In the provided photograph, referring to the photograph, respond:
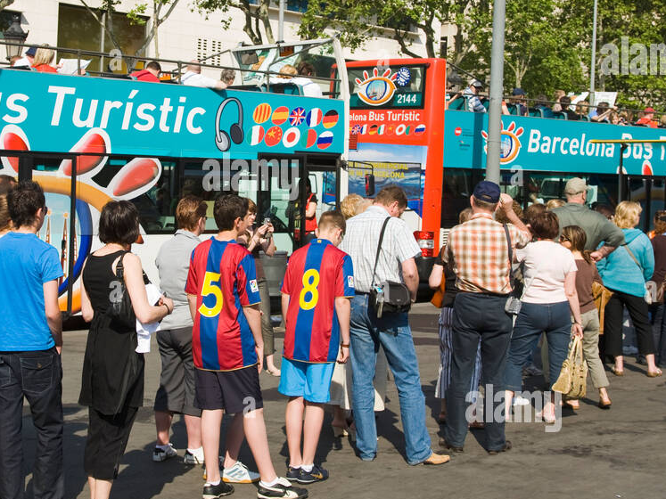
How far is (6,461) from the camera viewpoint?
5.37m

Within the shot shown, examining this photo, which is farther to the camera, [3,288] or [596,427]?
[596,427]

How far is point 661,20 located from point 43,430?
45137 mm

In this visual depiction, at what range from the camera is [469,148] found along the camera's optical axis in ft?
58.5

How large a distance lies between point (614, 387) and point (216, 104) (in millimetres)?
6304

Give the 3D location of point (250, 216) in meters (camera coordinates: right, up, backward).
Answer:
(-0.56, 0.23, -6.58)

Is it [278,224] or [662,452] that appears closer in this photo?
[662,452]

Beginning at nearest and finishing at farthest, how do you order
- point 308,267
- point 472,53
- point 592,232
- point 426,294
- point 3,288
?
1. point 3,288
2. point 308,267
3. point 592,232
4. point 426,294
5. point 472,53

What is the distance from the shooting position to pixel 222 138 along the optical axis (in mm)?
13432

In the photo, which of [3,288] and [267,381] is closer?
[3,288]

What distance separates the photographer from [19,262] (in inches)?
205

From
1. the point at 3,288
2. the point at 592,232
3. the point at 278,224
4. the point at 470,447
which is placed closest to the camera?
the point at 3,288

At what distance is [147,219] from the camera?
12.7m

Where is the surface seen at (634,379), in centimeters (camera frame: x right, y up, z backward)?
(325, -140, -1101)

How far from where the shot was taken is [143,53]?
114 feet

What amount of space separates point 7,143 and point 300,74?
5263 mm

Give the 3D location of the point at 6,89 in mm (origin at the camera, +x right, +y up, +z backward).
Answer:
(-3810, 1870, -11157)

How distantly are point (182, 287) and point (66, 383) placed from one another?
11.5 feet

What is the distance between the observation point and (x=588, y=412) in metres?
9.27

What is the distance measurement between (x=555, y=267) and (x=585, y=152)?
12.1 metres

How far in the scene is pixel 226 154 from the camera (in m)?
13.5

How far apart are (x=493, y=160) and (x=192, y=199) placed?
36.6 feet

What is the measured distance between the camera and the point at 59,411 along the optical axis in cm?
543
